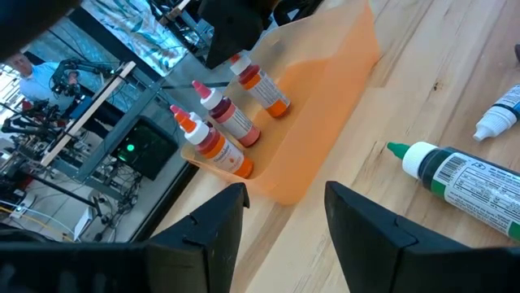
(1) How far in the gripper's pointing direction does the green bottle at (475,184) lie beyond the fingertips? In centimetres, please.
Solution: 4.1
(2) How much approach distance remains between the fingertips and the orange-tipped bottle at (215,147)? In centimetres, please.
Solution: 19.3
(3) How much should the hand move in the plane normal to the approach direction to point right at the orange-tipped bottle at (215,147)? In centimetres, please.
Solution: left 6.4 / down 4.8
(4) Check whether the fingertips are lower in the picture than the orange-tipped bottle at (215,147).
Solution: yes
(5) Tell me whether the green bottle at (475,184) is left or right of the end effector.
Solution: right
